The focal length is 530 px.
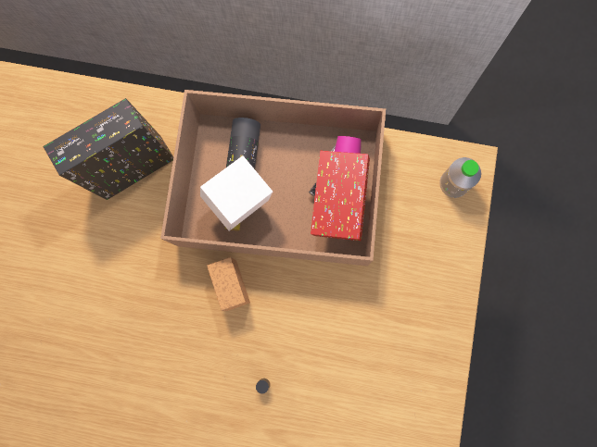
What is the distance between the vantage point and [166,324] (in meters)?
1.11

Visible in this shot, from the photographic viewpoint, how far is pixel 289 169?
1.15 meters

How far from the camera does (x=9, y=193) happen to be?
1166 millimetres

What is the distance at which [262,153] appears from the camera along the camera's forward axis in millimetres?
1153

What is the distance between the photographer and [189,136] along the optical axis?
1109mm

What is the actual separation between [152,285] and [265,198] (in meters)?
0.31

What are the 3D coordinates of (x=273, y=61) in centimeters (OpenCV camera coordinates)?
(-8.0, -50.6, 165.4)

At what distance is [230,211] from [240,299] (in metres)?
0.17

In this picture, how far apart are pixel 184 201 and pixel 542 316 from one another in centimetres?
127.6

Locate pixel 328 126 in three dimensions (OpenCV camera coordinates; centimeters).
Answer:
(6.5, -21.2, 115.5)

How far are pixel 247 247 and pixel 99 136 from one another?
0.33 metres

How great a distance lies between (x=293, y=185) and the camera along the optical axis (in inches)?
44.82

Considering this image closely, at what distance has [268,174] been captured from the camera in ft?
3.76

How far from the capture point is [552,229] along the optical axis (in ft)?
5.89

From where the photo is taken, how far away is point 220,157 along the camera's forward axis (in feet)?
3.79

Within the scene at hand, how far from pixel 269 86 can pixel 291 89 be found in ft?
0.26

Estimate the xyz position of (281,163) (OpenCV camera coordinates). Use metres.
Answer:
(-0.037, -0.130, 1.148)

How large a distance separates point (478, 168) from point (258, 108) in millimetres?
461
